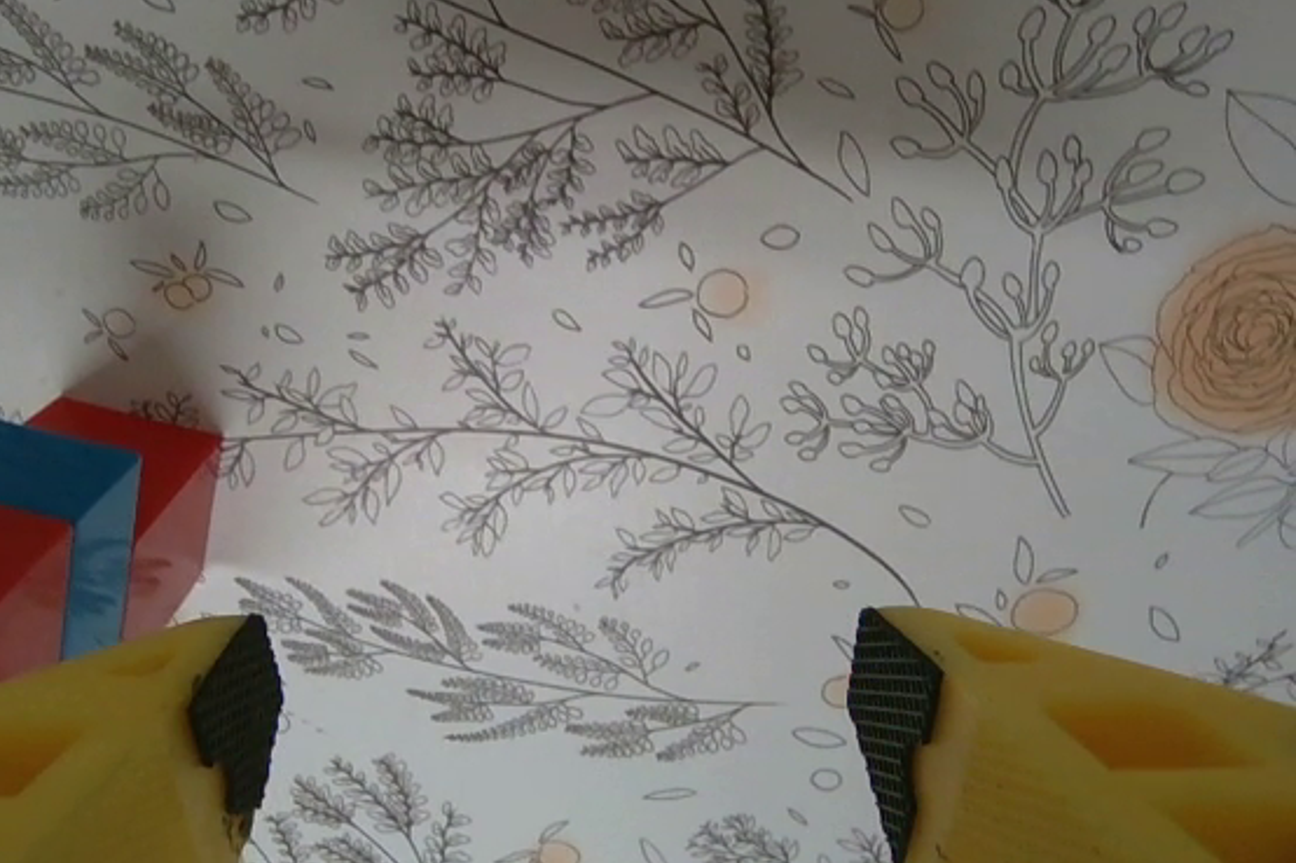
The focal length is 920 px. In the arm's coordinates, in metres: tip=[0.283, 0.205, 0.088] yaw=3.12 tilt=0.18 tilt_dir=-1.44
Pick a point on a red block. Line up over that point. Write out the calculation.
Red block: at (181, 459)
Where the gripper would land: (570, 393)
Error right in the image ≈ -0.071 m
Error up in the image ≈ -0.010 m
Image right, in the arm's axes = (cos(yaw), sin(yaw)) = (cos(3.12), sin(3.12)) = (-1.000, 0.022)
Image up, in the arm's axes = (-sin(yaw), cos(yaw)) = (-0.022, -1.000)
Move = error right * image right + error up * image up = -0.071 * (-1.000, 0.022) + (-0.010) * (-0.022, -1.000) = (0.071, 0.008) m
Target = tip + move = (0.283, 0.205) + (0.071, 0.008) = (0.354, 0.213) m
Distance to move = sqrt(0.071^2 + 0.008^2) = 0.071 m
Already lined up (within 0.02 m)? 0.071 >= 0.02, so no
